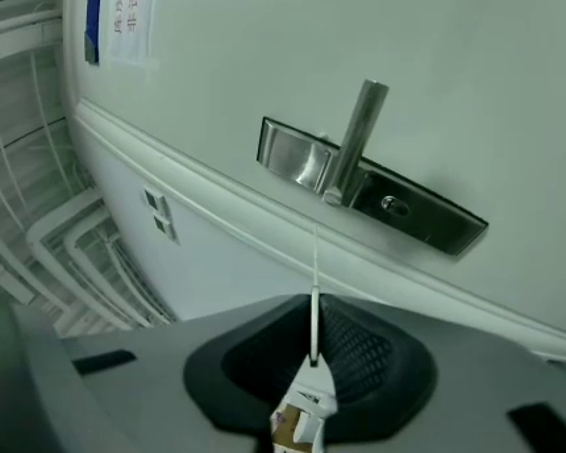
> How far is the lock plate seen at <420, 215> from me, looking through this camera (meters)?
approx. 0.21 m
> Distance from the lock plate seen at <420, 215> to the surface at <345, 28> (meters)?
approx. 0.23 m
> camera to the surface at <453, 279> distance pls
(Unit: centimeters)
approx. 25 cm
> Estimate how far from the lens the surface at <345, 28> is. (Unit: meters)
approx. 0.13 m
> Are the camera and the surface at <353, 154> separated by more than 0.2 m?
nope
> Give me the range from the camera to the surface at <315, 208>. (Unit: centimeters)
approx. 29 cm
